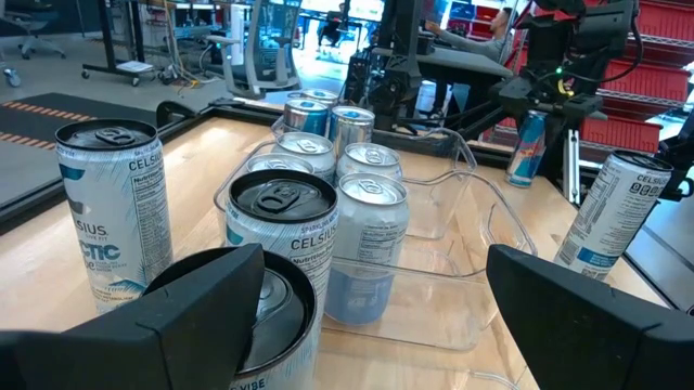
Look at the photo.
how about the spot at (x=5, y=244), is it farther than 60 cm from the camera
(Y/N) N.
Along the viewing direction, how far away is the spot at (x=253, y=59)? 290.0 cm.
does the camera sit more than 100 cm from the spot at (x=669, y=276)
(Y/N) Y.
What's farther from the viewpoint: the spot at (x=627, y=160) or the spot at (x=453, y=133)? The spot at (x=453, y=133).
Give me the depth of the spot at (x=182, y=76). 395.3 cm.
Check whether the distance from the camera to the spot at (x=381, y=190) is below 10 cm. (Y/N) N.
Using depth, how far is the spot at (x=381, y=190) from the spot at (x=669, y=276)? 257.6 cm.
